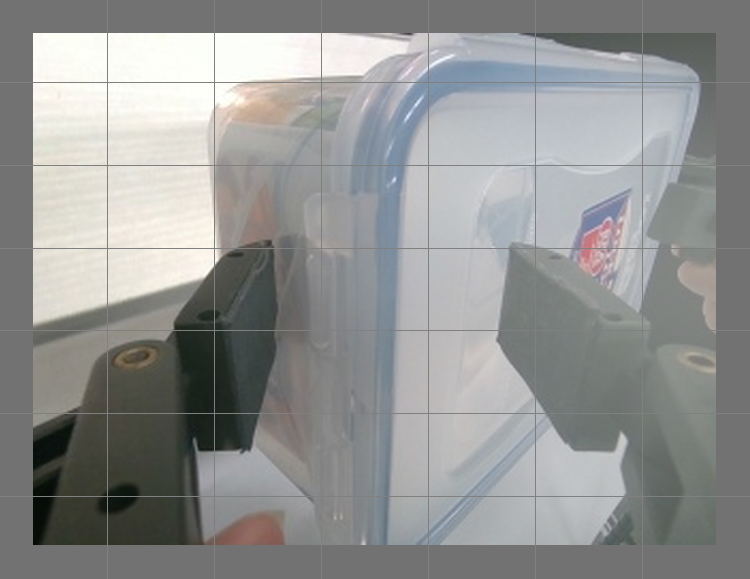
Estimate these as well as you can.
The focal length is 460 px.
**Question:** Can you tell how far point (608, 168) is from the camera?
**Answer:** 0.170 m

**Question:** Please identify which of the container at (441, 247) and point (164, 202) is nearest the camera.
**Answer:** the container at (441, 247)

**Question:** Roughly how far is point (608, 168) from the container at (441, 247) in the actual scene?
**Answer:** 0.104 m

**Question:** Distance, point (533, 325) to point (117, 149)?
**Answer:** 0.336 m

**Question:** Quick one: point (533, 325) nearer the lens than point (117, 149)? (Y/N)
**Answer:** Y

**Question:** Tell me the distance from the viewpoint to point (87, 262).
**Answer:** 0.328 m

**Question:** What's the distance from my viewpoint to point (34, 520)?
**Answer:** 0.062 m

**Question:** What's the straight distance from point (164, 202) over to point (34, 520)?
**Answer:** 0.341 m

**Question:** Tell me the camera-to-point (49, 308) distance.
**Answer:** 0.304 m

